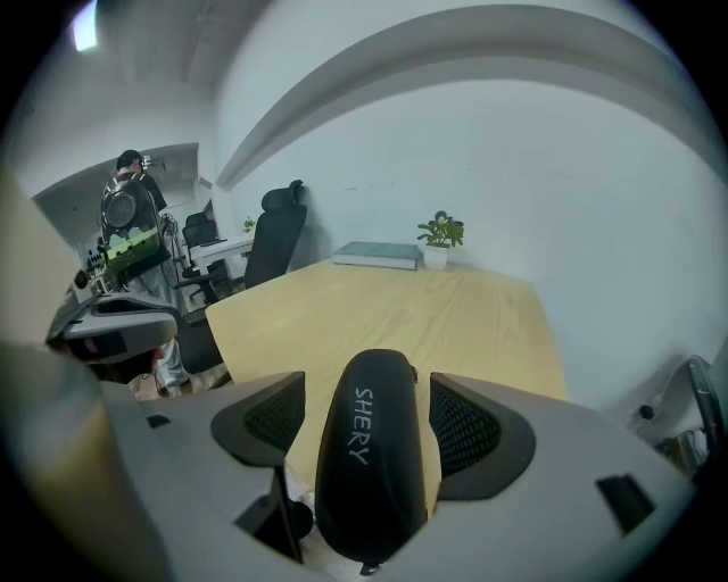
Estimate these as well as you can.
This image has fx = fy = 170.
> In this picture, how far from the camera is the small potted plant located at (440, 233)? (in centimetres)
approx. 42 centimeters
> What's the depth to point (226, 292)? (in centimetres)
approx. 213 centimeters
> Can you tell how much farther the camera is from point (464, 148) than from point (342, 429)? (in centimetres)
approx. 28 centimeters
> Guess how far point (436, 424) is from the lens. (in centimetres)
approx. 7 centimeters
